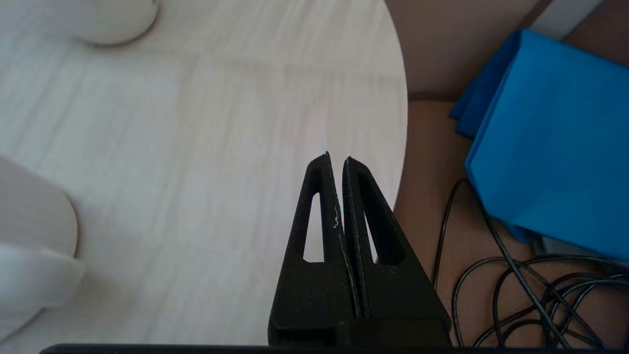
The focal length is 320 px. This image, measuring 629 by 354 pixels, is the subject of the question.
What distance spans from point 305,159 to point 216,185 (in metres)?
0.054

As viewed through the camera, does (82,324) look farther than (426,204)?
No

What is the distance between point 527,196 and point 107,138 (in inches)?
18.16

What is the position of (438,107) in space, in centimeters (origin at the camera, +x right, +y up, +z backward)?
(22.2, 12.7, -56.9)

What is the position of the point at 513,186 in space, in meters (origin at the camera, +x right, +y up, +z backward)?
(0.259, -0.011, -0.408)

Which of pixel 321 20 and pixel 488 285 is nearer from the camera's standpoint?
pixel 321 20

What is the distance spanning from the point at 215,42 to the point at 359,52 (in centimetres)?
10.1

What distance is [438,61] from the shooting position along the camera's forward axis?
21.26 inches

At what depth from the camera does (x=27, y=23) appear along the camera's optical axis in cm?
21.8

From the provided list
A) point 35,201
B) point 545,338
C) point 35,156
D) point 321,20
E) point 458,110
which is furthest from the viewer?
point 458,110

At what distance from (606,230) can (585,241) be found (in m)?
0.026

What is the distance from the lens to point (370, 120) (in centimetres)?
20.1

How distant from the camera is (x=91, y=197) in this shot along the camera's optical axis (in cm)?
17.7

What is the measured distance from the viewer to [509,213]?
16.36 inches

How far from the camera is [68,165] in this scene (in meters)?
0.182

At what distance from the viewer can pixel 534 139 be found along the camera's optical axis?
39.8cm

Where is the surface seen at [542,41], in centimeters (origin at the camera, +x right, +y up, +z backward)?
(28.5, 17.1, -39.0)

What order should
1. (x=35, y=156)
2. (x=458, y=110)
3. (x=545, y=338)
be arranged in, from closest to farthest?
(x=35, y=156) < (x=545, y=338) < (x=458, y=110)

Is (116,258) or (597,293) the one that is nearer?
(116,258)

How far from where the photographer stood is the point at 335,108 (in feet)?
0.669

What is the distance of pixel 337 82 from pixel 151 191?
0.440 feet

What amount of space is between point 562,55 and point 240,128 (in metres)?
0.419

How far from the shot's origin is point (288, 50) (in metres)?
0.220
